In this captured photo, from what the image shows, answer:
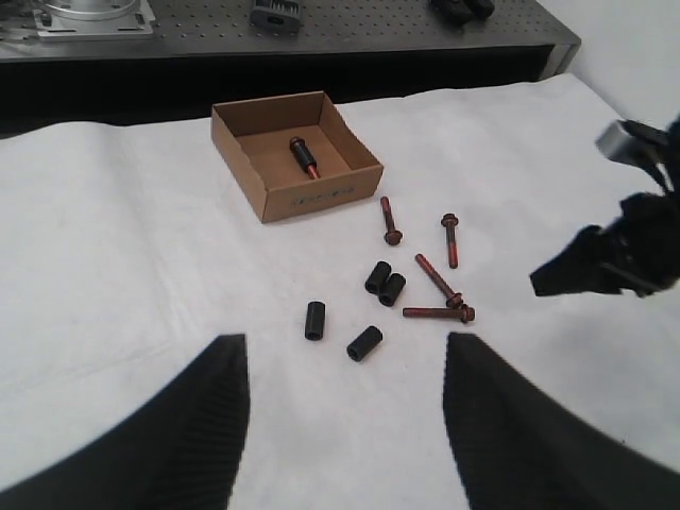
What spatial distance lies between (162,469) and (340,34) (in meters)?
0.784

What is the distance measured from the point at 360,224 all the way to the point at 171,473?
55.0 cm

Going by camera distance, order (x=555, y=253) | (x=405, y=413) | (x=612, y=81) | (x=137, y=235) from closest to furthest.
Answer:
(x=405, y=413), (x=137, y=235), (x=555, y=253), (x=612, y=81)

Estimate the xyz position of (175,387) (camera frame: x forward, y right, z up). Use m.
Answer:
(0.092, -0.029, -0.027)

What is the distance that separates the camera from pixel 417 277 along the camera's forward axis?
58.4cm

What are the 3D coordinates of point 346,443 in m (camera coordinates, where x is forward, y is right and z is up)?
(0.444, 0.005, -0.178)

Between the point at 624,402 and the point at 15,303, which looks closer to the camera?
the point at 15,303

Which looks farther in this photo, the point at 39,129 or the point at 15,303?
the point at 39,129

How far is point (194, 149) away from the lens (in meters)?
0.635

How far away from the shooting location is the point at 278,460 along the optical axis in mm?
423

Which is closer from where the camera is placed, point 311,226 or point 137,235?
point 137,235

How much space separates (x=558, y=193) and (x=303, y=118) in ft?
1.219

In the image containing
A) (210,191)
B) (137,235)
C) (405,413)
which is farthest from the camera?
(210,191)

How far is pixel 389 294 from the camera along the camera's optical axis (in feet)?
1.764

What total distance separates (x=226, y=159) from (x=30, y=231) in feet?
0.714

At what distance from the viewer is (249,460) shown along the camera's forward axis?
1.371ft

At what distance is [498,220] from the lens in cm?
67.7

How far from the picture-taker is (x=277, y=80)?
74.4 centimetres

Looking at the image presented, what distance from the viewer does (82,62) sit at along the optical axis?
610 mm

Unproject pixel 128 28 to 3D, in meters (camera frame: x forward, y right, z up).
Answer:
(0.653, -0.262, 0.252)

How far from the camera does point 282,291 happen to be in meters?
0.530

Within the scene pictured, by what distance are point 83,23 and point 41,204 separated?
0.798 ft

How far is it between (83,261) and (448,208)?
0.422m
